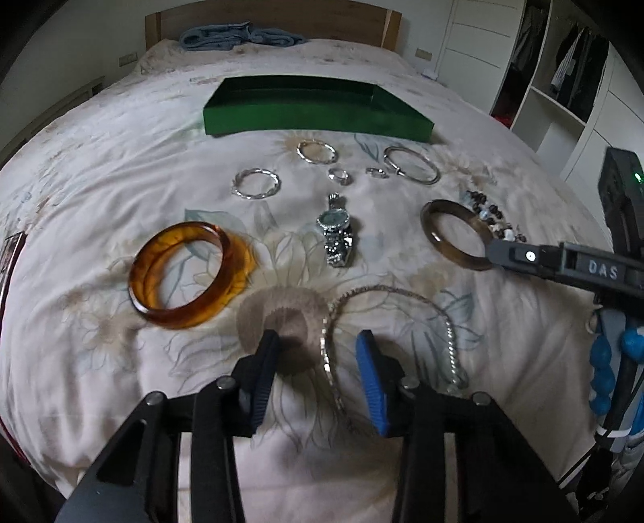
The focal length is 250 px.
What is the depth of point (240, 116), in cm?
22.8
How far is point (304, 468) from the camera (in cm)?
9.0
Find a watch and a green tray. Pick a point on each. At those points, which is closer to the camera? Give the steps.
Watch: pixel (338, 237), depth ~ 16.6 cm
Green tray: pixel (318, 117), depth ~ 25.0 cm
Depths: 16.6 < 25.0
Answer: watch
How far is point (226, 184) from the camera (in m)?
0.187
